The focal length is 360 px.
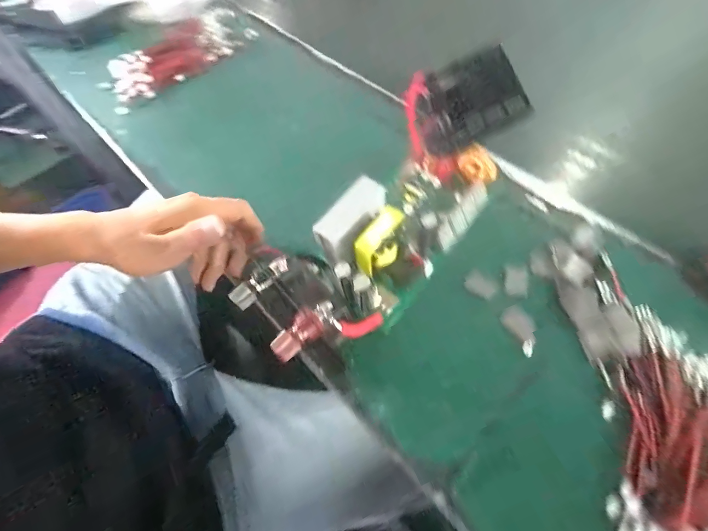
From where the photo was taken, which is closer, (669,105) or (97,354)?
(97,354)

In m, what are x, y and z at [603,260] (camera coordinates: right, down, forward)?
(0.218, -0.004, 0.317)

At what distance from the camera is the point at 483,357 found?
296 millimetres

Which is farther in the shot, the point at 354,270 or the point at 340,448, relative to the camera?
the point at 340,448

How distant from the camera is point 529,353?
11.34 inches

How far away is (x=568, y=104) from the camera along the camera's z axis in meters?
0.890

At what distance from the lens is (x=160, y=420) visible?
0.426m

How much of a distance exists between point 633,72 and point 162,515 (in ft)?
3.844

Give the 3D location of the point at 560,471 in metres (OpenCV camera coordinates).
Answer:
(0.147, 0.146, 0.257)

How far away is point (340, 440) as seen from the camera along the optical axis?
464 millimetres

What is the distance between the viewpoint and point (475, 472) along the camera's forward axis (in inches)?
10.35

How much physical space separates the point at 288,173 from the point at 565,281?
0.406m

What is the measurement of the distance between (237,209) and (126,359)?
0.847 feet

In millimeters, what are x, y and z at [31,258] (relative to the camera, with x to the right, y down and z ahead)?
(-241, -5, 272)

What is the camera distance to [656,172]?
2.821 feet

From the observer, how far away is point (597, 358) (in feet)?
0.909

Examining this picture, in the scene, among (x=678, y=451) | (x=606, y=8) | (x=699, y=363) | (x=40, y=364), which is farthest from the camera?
(x=606, y=8)

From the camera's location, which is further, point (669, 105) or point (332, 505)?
point (669, 105)

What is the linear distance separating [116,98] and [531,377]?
562 millimetres

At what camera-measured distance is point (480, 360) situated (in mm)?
295

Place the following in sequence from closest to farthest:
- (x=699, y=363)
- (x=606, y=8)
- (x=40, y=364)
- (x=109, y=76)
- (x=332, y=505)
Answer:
(x=699, y=363) < (x=40, y=364) < (x=332, y=505) < (x=109, y=76) < (x=606, y=8)

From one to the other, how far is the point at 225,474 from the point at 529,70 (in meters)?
1.005

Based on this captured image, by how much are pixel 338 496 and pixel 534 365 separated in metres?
0.304
